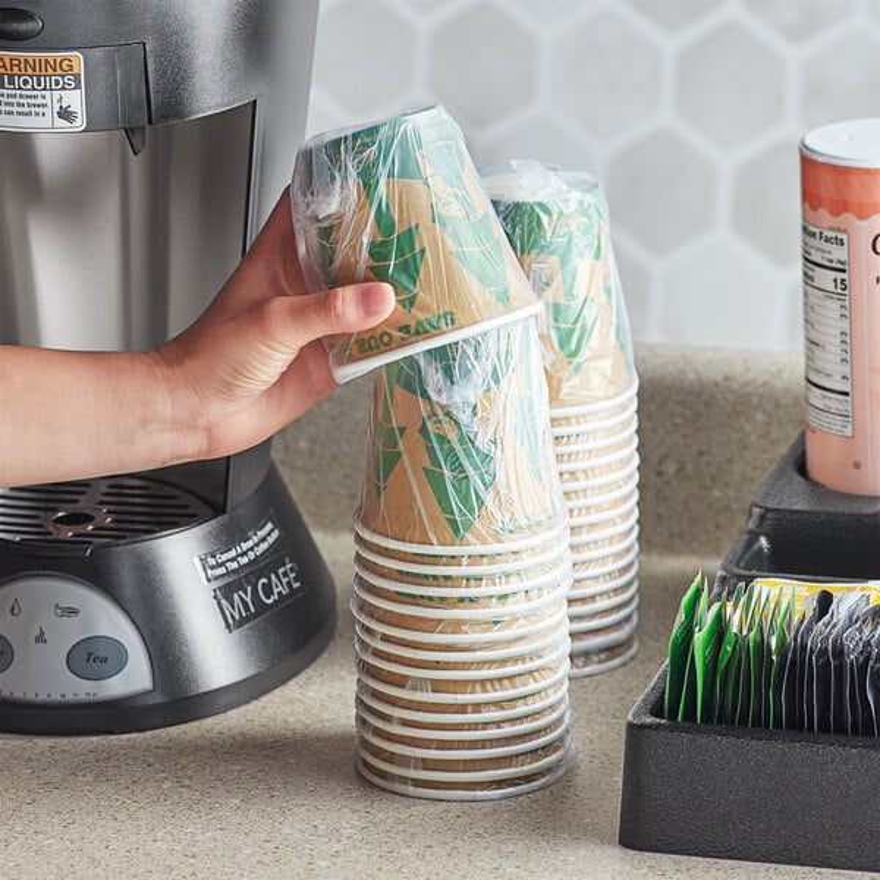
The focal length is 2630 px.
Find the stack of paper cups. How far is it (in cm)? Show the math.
Position in the image: (581, 395)
Edges: (550, 170), (621, 663)
Apparent size = sqrt((621 - 550)**2 + (663 - 170)**2) = 498 px
True size ~ 22.3 cm
Depth = focal length * true size / apparent size = 2630 * 22.3 / 498 = 117.8 cm
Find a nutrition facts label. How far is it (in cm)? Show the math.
Position in the image: (827, 330)
Edges: (823, 229), (830, 433)
Apparent size = sqrt((830 - 823)**2 + (433 - 229)**2) = 204 px
True size ~ 9.1 cm
Depth = focal length * true size / apparent size = 2630 * 9.1 / 204 = 117.3 cm
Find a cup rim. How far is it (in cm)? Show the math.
Position in the image: (467, 792)
Edges: (367, 781), (566, 772)
Apparent size = sqrt((566 - 367)**2 + (781 - 772)**2) = 199 px
True size ~ 8.2 cm
Depth = focal length * true size / apparent size = 2630 * 8.2 / 199 = 108.4 cm
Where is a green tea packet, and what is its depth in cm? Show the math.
Position in the image: (681, 650)
Edges: (668, 719), (698, 572)
Apparent size = sqrt((698 - 668)**2 + (719 - 572)**2) = 150 px
True size ~ 5.8 cm
Depth = focal length * true size / apparent size = 2630 * 5.8 / 150 = 101.7 cm
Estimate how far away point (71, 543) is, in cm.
114.9
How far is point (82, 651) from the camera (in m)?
1.14
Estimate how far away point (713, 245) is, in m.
1.35
